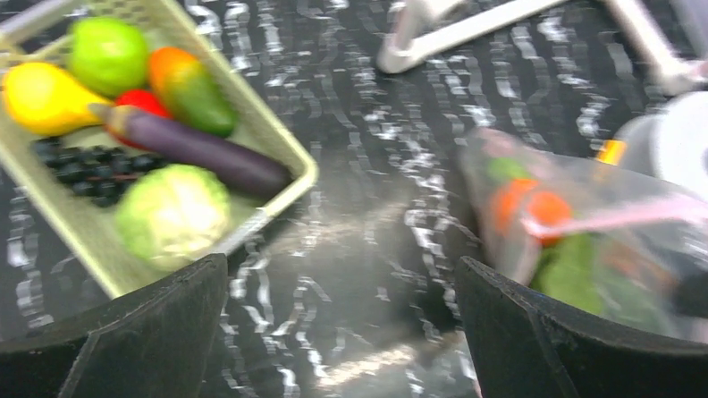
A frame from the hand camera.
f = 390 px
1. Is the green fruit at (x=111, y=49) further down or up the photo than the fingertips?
Up
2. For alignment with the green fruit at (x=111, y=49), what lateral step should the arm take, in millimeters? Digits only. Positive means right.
-224
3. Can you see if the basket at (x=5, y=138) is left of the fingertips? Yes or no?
Yes
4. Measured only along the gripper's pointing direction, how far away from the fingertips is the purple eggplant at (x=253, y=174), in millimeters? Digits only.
202
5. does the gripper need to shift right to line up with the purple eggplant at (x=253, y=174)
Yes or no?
No
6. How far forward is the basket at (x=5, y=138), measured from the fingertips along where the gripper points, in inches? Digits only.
7.9
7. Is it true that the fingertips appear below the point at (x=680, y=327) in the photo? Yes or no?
No
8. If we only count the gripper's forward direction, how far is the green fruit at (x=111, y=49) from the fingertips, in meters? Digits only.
0.279
